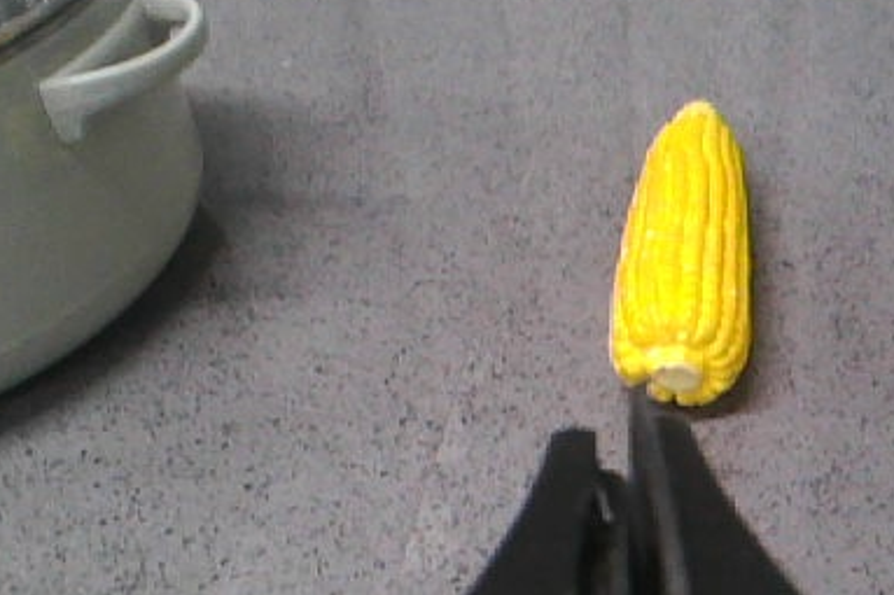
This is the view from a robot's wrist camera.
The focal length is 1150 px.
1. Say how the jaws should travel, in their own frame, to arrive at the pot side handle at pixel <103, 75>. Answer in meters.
left 0.174 m, down 0.027 m and forward 0.282 m
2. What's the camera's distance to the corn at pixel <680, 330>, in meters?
~0.399 m
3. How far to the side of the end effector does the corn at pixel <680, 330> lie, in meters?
right 0.022 m
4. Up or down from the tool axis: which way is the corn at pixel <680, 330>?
down
